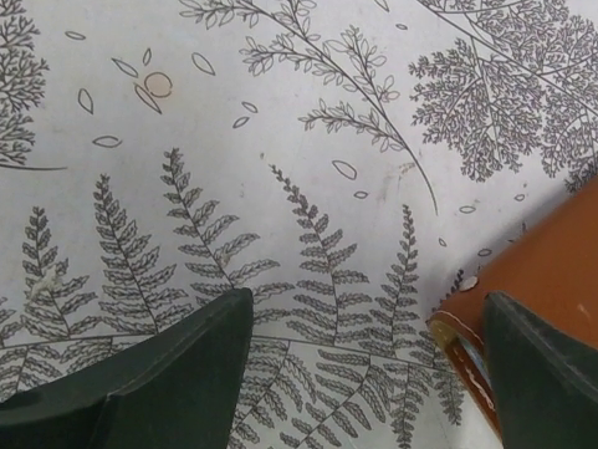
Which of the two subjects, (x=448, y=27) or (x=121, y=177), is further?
(x=448, y=27)

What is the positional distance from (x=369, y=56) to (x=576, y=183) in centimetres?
8.8

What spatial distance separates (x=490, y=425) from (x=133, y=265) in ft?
0.37

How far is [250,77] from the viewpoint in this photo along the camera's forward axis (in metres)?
0.16

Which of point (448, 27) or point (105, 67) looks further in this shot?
point (448, 27)

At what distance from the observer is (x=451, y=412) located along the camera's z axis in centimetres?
16.3

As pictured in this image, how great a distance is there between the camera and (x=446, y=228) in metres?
0.17

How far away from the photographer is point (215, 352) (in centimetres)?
12.1

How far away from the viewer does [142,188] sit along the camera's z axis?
0.15 metres

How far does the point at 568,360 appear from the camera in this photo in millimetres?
88

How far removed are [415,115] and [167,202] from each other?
82 millimetres

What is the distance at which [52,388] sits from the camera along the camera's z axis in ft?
0.29

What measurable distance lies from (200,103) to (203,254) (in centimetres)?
4.3

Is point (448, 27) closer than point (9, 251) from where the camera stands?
No

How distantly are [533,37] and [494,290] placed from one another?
9.9 cm

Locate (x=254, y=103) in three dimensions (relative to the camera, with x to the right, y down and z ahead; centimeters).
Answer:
(-1.3, -3.6, 16.3)

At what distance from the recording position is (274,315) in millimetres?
157

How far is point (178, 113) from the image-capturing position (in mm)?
159

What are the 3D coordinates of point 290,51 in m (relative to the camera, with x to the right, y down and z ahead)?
(-0.002, -0.053, 0.168)

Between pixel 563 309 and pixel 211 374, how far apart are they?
10.7 cm

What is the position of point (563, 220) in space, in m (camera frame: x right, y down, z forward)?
(0.085, -0.001, 0.162)
